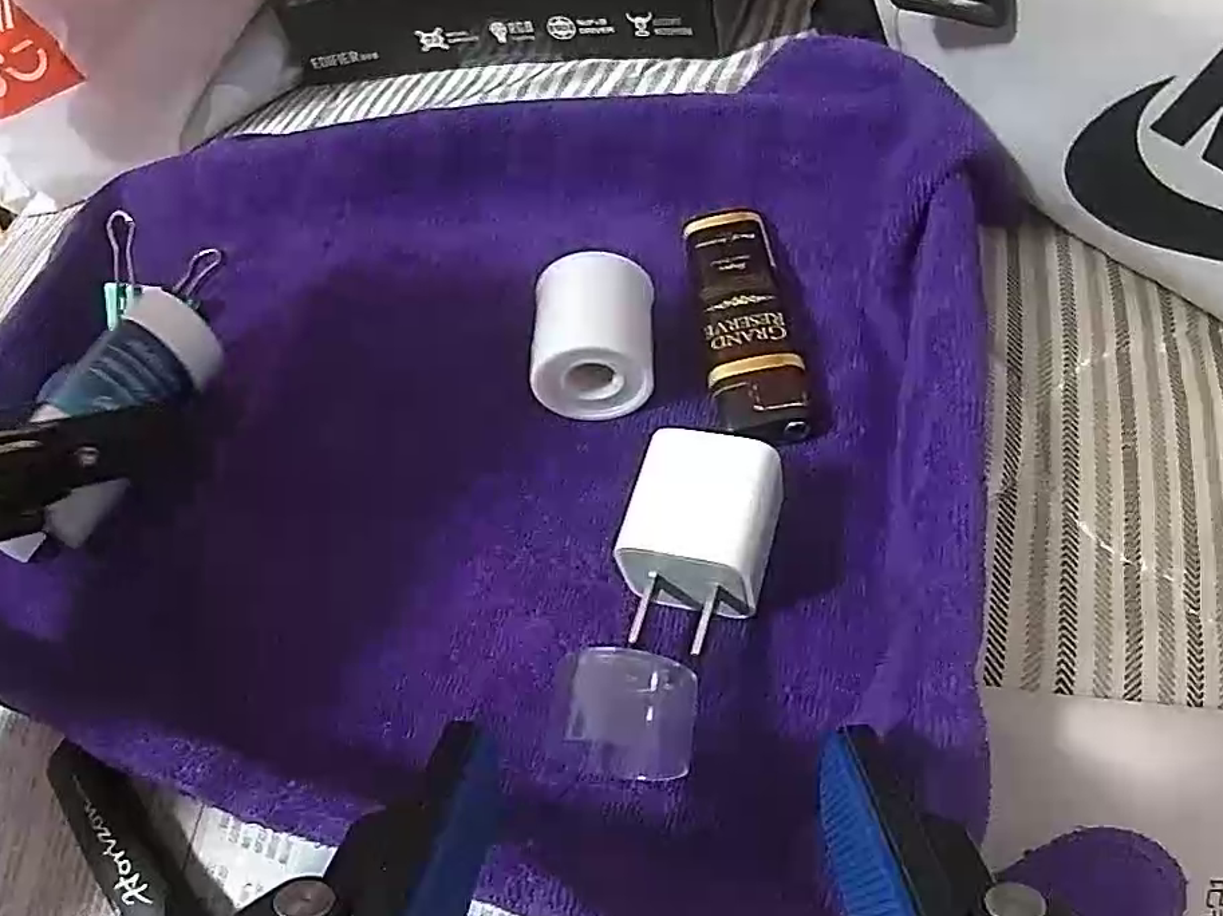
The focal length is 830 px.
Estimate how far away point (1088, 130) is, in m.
0.173
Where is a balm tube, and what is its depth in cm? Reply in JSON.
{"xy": [142, 354], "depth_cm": 19.6}
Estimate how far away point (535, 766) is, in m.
0.163
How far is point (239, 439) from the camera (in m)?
0.224
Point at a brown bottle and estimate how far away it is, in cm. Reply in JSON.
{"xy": [752, 322], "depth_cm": 19.9}
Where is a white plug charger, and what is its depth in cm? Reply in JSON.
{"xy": [701, 521], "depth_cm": 15.6}
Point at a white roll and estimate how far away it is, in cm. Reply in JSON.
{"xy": [595, 339], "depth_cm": 18.2}
